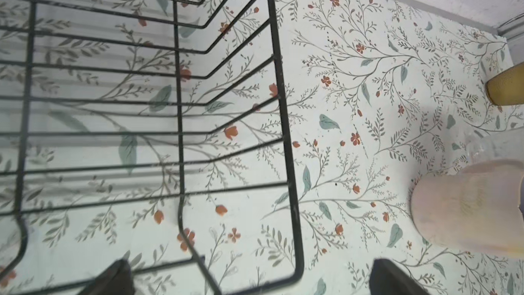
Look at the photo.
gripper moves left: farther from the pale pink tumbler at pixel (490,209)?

Yes.

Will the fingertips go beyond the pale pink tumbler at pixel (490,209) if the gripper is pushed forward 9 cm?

No.

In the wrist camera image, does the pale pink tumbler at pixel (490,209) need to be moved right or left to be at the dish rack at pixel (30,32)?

Left.

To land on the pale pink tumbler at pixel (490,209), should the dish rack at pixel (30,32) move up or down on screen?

Down.

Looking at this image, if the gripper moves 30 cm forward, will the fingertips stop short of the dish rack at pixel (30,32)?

No.

